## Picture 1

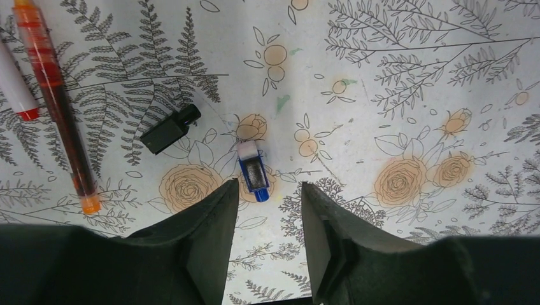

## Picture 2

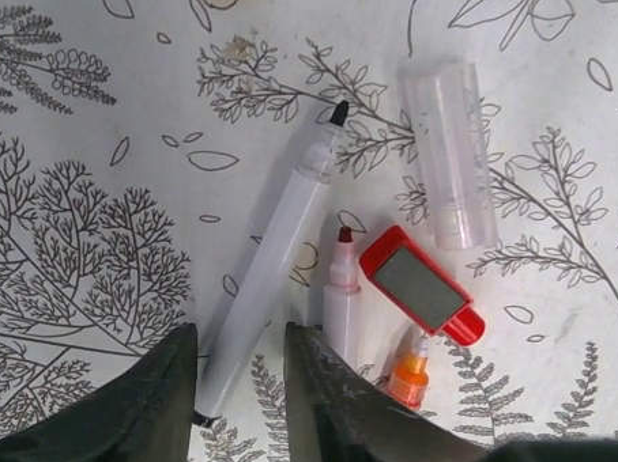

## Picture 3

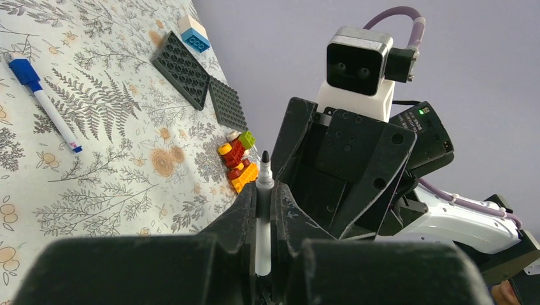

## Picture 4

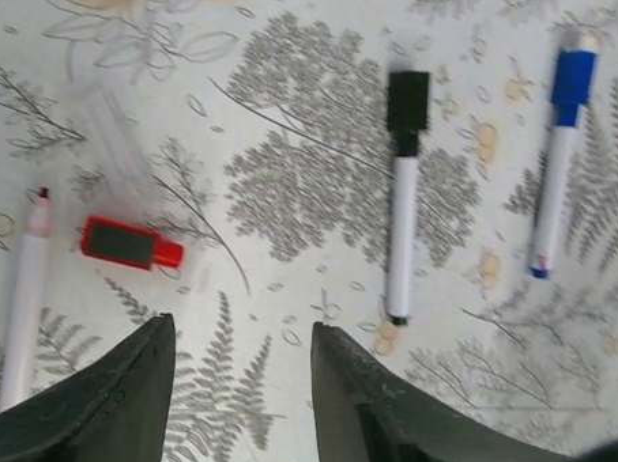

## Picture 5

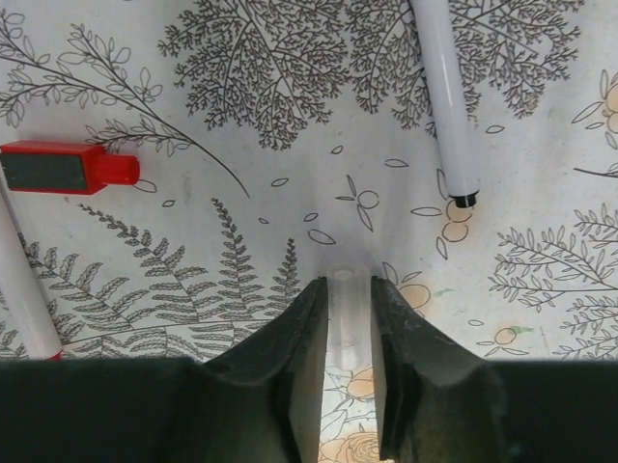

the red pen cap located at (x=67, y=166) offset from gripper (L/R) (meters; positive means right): -0.08
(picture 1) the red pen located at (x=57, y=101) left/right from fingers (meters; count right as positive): -0.11
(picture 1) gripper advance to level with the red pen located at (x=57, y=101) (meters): 0.03
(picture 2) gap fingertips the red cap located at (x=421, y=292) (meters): 0.05
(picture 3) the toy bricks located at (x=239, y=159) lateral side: left
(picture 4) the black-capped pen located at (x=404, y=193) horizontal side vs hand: right
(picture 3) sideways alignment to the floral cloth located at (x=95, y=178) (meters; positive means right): -0.20
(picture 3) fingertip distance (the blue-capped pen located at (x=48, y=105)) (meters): 0.27
